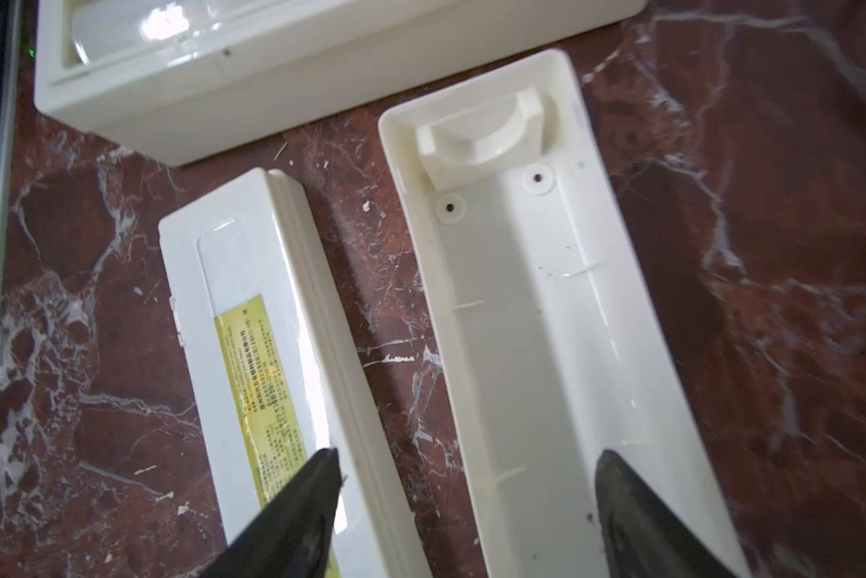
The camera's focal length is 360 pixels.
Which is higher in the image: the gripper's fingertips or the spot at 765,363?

the spot at 765,363

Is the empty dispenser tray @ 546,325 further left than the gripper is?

no

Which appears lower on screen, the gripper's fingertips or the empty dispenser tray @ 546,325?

the gripper's fingertips

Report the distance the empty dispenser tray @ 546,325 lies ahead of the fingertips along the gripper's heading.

0.10 metres

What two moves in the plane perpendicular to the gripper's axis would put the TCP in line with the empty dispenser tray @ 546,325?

right: 0.05 metres, down: 0.03 metres

